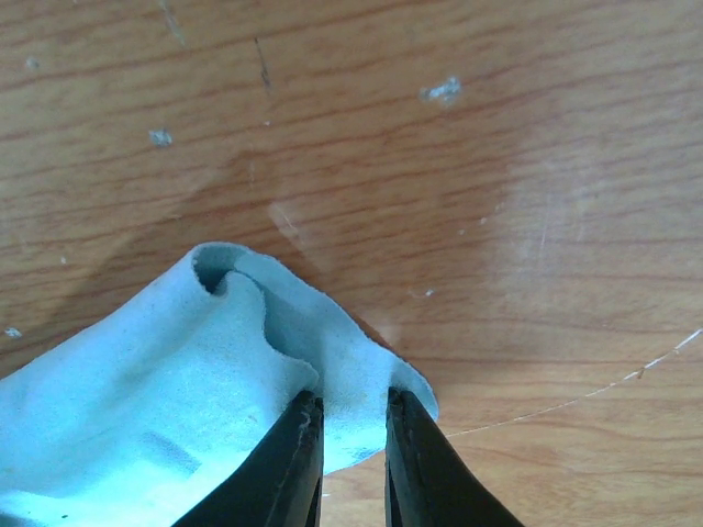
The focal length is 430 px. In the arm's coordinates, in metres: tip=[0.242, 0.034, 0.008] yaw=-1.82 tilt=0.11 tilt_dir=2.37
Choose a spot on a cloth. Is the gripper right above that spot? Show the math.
Cloth: pixel (130, 419)
Where the gripper would land: (357, 407)
Gap right in the picture ≈ -0.052 m
Gap up in the picture ≈ -0.003 m
Picture right, in the arm's axes = (cos(yaw), sin(yaw)) = (cos(-1.82), sin(-1.82)) = (-0.247, -0.969)
Picture up, in the arm's axes = (-sin(yaw), cos(yaw)) = (0.969, -0.247)
Move = gap right · picture right + gap up · picture up = -0.052 · (-0.247, -0.969) + (-0.003) · (0.969, -0.247) = (0.010, 0.051) m
New position = tip + move = (0.242, 0.034) + (0.010, 0.051) = (0.252, 0.085) m
Distance to move = √(0.010² + 0.051²) = 0.052 m
Lined up (within 0.02 m)? 0.052 ≥ 0.02, so no
